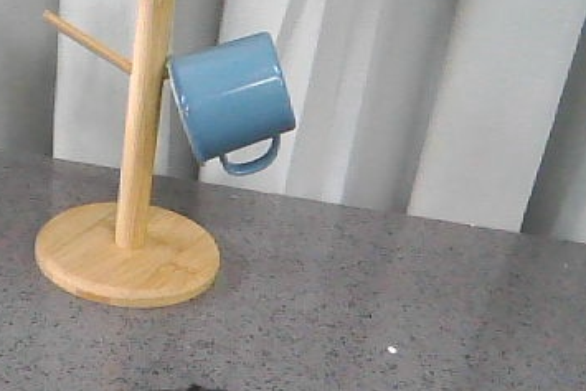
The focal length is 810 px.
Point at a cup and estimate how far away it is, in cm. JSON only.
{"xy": [230, 89], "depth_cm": 49.2}
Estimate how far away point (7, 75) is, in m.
0.717
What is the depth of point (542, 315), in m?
0.578
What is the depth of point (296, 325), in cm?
52.9
